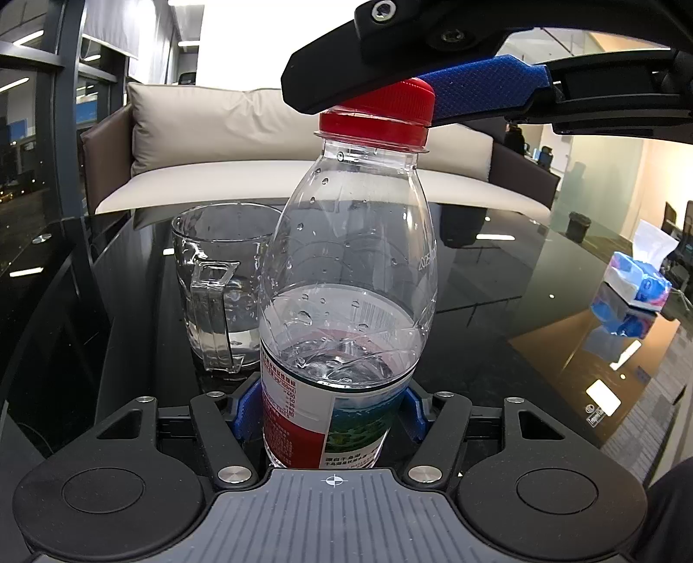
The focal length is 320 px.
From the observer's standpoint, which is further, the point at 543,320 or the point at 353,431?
the point at 543,320

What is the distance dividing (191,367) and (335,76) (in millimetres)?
217

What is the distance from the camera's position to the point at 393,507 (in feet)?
0.180

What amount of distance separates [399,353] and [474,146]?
196.4cm

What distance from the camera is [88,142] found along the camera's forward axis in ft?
1.880

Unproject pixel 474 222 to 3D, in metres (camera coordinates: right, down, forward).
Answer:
(0.309, -0.181, 0.655)

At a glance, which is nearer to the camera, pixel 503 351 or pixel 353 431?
pixel 353 431

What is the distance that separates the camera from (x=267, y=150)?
1253mm

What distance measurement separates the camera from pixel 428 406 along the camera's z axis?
10.1 centimetres

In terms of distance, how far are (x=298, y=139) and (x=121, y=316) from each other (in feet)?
4.175

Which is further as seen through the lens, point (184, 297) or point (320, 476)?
point (184, 297)

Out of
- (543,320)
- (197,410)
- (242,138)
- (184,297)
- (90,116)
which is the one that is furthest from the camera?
(90,116)

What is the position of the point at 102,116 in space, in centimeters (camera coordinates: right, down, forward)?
(-220.1, -177.0, 206.5)

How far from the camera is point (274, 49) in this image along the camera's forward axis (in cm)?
122.6

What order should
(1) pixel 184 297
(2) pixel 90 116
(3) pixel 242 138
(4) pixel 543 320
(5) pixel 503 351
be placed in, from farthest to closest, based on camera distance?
(2) pixel 90 116 > (3) pixel 242 138 > (4) pixel 543 320 > (5) pixel 503 351 > (1) pixel 184 297

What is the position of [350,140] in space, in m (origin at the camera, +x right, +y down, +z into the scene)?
(0.004, -0.046, 0.082)

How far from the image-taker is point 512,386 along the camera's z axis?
246mm

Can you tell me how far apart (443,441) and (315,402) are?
1.85 inches

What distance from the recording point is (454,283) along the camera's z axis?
1.285 feet

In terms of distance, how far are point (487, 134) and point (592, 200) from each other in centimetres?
184.3

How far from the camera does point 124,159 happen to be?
3.130ft

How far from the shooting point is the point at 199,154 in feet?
3.716

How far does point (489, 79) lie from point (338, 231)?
0.074 meters
